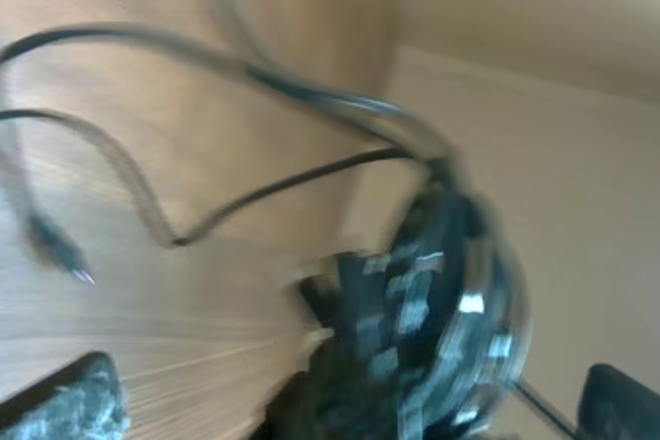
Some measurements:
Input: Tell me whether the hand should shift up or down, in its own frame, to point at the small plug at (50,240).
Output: The gripper should go down.
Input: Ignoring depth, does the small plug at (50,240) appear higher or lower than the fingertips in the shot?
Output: In the shot, the small plug at (50,240) appears higher than the fingertips.
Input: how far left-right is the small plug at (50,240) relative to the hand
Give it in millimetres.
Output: About 164mm to the left, I think.
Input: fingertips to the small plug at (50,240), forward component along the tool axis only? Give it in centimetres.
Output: Still 19.1cm.
